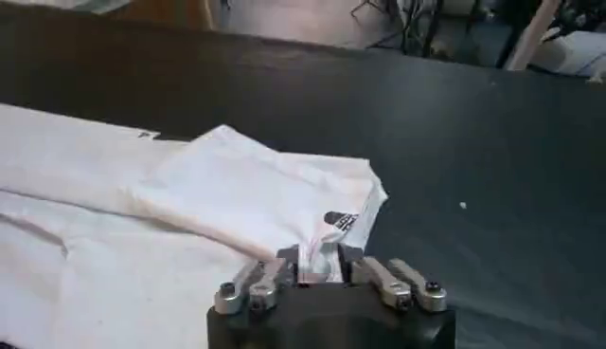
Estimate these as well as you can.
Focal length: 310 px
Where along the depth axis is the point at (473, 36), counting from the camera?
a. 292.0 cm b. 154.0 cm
a. 292.0 cm
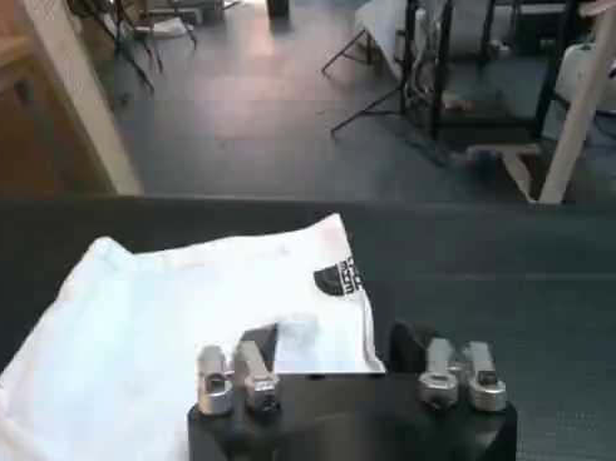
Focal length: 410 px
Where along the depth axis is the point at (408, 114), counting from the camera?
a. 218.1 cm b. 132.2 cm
a. 218.1 cm
